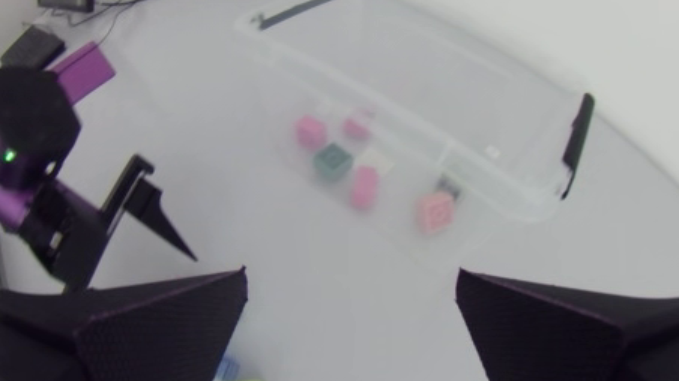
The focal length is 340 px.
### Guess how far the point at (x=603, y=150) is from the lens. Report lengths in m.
Around 0.433 metres.

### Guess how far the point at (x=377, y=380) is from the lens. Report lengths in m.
Around 0.262 metres.

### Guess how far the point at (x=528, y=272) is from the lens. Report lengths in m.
Around 0.319 metres.

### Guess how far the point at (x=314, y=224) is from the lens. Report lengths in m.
Around 0.350 metres.

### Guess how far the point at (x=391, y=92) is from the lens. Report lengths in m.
Around 0.411 metres.

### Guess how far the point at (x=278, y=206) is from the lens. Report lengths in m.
Around 0.361 metres.

